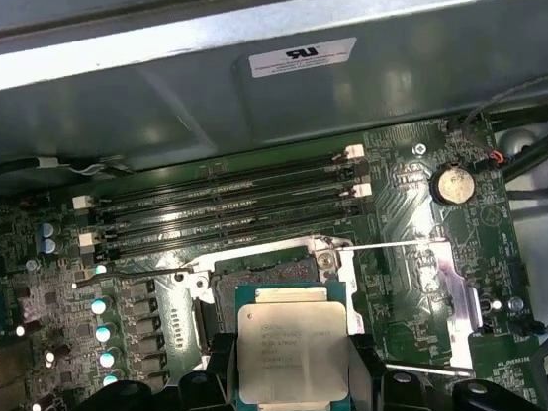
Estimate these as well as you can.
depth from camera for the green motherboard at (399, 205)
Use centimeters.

22.1 centimeters

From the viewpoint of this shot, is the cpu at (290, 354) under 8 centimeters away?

No

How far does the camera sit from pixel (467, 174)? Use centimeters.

21.7 centimeters

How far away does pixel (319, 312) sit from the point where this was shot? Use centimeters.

15.4 centimeters

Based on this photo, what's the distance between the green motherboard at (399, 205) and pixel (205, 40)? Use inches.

6.8 inches

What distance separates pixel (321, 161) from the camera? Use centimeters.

21.9 centimeters

